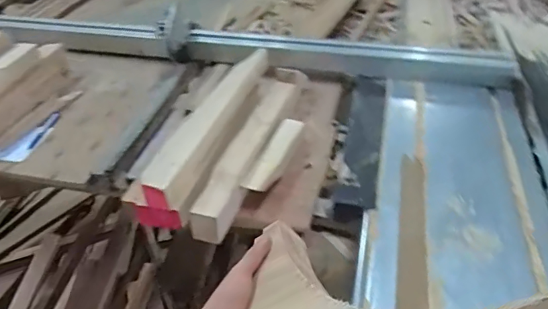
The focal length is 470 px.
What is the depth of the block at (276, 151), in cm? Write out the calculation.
Opposite edges: (299, 121), (253, 191)
Actual size: about 17.0 cm
Apparent size = sqrt((299 - 253)^2 + (191 - 121)^2) = 84 px
Depth = focal length * actual size / apparent size = 470 * 17.0 / 84 = 95.1 cm
